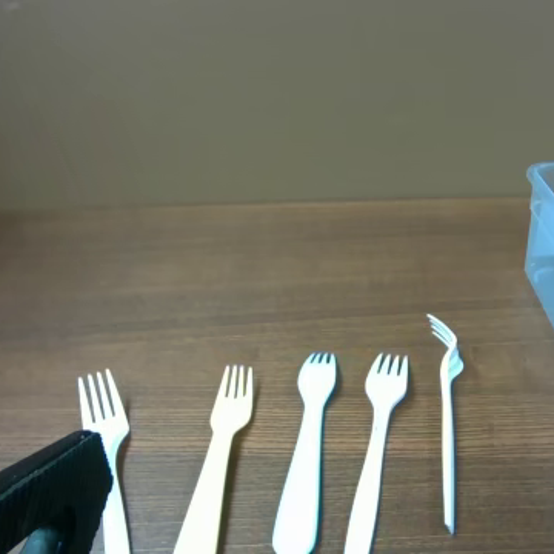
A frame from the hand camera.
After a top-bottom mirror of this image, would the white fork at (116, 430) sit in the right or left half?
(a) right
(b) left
b

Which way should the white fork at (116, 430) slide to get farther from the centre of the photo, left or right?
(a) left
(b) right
a

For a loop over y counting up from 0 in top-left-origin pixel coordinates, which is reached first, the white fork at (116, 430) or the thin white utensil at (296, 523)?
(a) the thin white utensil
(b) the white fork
b

